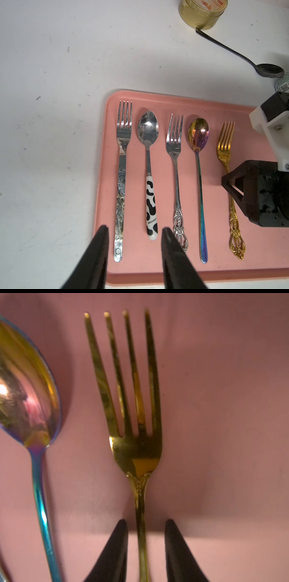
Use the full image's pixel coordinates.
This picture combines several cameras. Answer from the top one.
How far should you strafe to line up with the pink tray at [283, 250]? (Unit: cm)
Right by 24.1 cm.

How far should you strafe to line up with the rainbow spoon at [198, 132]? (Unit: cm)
Right by 10.5 cm.

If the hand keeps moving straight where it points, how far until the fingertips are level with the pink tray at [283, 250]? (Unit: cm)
9.8 cm.

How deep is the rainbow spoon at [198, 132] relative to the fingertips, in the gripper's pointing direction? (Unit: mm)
188 mm.

